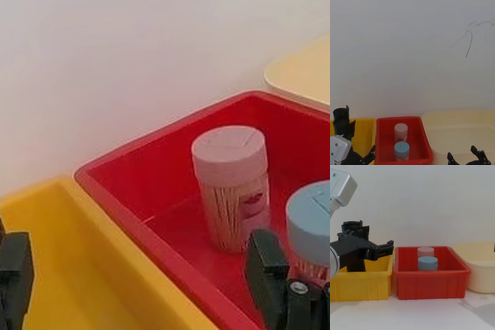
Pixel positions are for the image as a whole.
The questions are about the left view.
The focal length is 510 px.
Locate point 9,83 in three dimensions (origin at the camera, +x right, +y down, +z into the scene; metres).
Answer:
(-0.131, -0.069, 0.427)

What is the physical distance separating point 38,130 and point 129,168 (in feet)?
0.337

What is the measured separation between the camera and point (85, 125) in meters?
0.472

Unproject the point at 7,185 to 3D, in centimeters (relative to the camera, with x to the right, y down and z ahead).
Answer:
(-14.2, 1.8, 45.1)

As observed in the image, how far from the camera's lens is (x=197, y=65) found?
51.1cm

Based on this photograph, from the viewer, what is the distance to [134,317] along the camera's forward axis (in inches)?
12.85

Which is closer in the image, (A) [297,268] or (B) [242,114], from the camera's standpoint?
(A) [297,268]

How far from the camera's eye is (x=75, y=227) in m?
0.384

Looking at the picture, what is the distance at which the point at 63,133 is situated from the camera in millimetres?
464

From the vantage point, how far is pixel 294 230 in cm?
26.1

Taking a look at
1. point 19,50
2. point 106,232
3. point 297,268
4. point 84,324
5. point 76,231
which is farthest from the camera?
point 19,50

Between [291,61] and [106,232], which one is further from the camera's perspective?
[291,61]

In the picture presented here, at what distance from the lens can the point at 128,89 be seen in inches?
18.98

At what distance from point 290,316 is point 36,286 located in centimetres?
27.9

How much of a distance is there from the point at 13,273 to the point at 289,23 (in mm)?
472

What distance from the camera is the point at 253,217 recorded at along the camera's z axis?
1.156 ft

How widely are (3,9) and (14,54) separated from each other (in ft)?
0.118

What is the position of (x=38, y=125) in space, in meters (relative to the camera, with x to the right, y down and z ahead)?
(-0.113, -0.035, 0.450)

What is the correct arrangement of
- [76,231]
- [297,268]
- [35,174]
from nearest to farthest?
[297,268], [76,231], [35,174]

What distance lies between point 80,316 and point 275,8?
0.366 metres

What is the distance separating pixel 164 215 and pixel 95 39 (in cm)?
16.6

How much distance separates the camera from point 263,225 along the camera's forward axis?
14.21 inches

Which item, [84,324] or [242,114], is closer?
[84,324]
